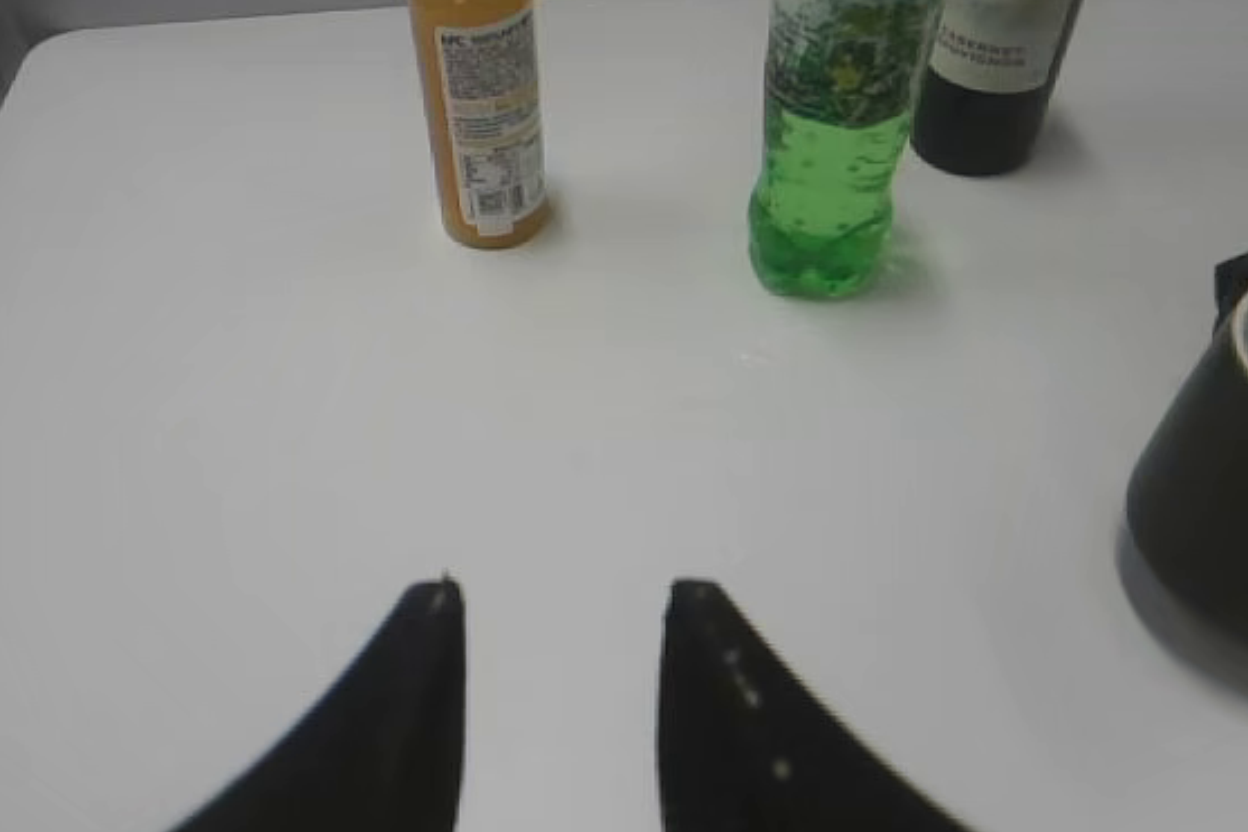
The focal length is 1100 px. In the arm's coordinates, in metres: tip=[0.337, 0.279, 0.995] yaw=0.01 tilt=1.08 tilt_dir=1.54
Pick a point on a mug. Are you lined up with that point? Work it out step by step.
Mug: at (1195, 505)
Going straight down, the gripper lands: below the picture
Offset right in the picture ≈ 0.202 m
Offset up in the picture ≈ 0.135 m
Picture right, in the arm's axes = (cos(yaw), sin(yaw)) = (cos(0.01), sin(0.01)) = (1.000, 0.010)
Picture up, in the arm's axes = (-sin(yaw), cos(yaw)) = (-0.010, 1.000)
Move = offset right × picture right + offset up × picture up = 0.202 × (1.000, 0.010) + 0.135 × (-0.010, 1.000) = (0.201, 0.137) m
New position = tip + move = (0.337, 0.279) + (0.201, 0.137) = (0.538, 0.416) m
Distance to move = √(0.201² + 0.137²) = 0.243 m
Lined up (within 0.02 m)? 0.243 ≥ 0.02, so no
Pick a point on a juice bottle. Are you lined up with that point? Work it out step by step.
Juice bottle: at (482, 68)
Going straight down, the gripper lands: below the picture
Offset right in the picture ≈ -0.019 m
Offset up in the picture ≈ 0.332 m
Picture right, in the arm's axes = (cos(yaw), sin(yaw)) = (cos(0.01), sin(0.01)) = (1.000, 0.010)
Picture up, in the arm's axes = (-sin(yaw), cos(yaw)) = (-0.010, 1.000)
Move = offset right × picture right + offset up × picture up = -0.019 × (1.000, 0.010) + 0.332 × (-0.010, 1.000) = (-0.022, 0.332) m
New position = tip + move = (0.337, 0.279) + (-0.022, 0.332) = (0.315, 0.611) m
Distance to move = √((-0.022)² + 0.332²) = 0.333 m
Lined up (within 0.02 m)? 0.333 ≥ 0.02, so no
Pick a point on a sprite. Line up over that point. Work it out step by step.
Sprite: at (841, 90)
Going straight down, the gripper lands: below the picture
Offset right in the picture ≈ 0.116 m
Offset up in the picture ≈ 0.294 m
Picture right, in the arm's axes = (cos(yaw), sin(yaw)) = (cos(0.01), sin(0.01)) = (1.000, 0.010)
Picture up, in the arm's axes = (-sin(yaw), cos(yaw)) = (-0.010, 1.000)
Move = offset right × picture right + offset up × picture up = 0.116 × (1.000, 0.010) + 0.294 × (-0.010, 1.000) = (0.113, 0.295) m
New position = tip + move = (0.337, 0.279) + (0.113, 0.295) = (0.450, 0.574) m
Distance to move = √(0.113² + 0.295²) = 0.316 m
Lined up to begin with (within 0.02 m)? 0.316 ≥ 0.02, so no
